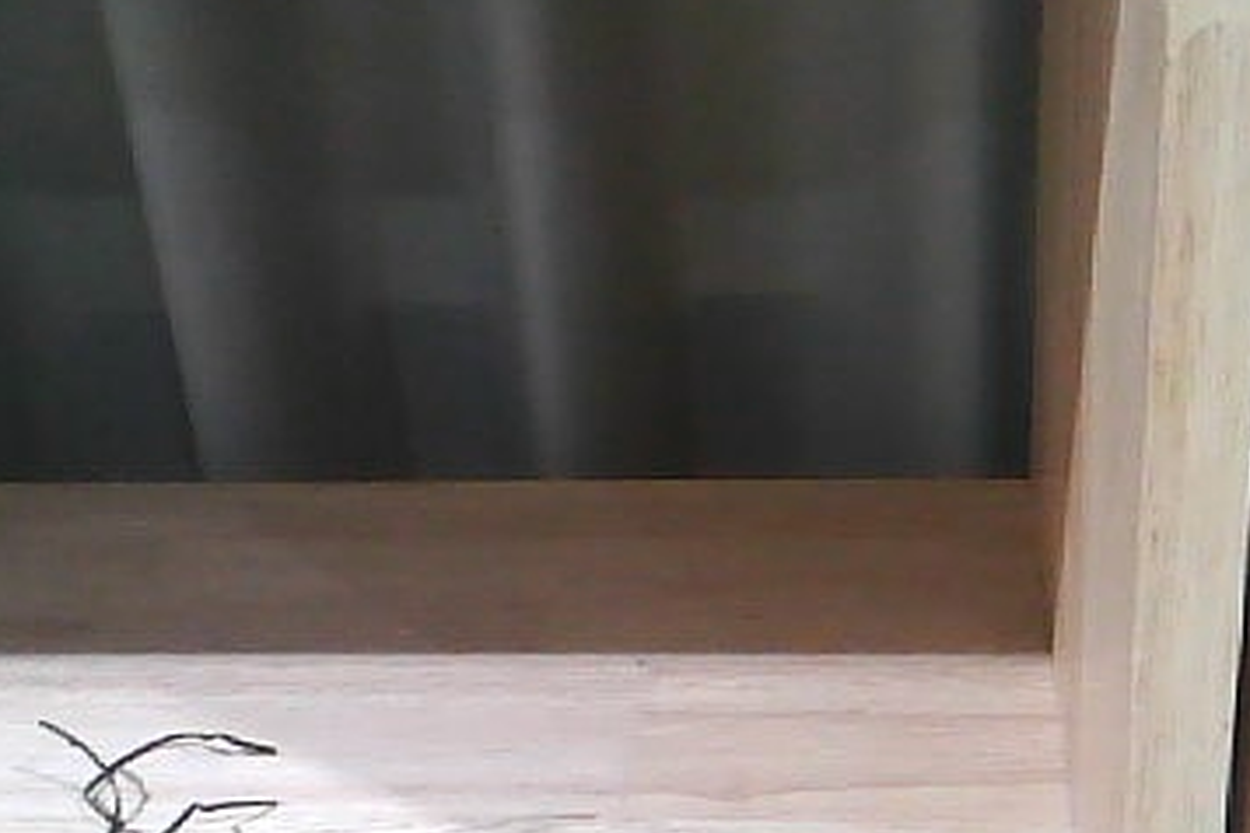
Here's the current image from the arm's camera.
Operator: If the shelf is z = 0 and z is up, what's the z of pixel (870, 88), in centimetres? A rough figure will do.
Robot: 12 centimetres
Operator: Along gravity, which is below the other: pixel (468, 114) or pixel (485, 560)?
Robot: Pixel (485, 560)
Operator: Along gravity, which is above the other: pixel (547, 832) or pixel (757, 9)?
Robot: Pixel (757, 9)
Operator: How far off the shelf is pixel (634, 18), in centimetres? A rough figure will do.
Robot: 14 centimetres
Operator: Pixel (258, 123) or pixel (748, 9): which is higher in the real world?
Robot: Pixel (748, 9)
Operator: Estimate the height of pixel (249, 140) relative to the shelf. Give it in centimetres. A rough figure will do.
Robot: 10 centimetres
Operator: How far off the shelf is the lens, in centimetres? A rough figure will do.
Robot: 24 centimetres
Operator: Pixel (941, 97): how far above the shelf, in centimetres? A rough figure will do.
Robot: 11 centimetres
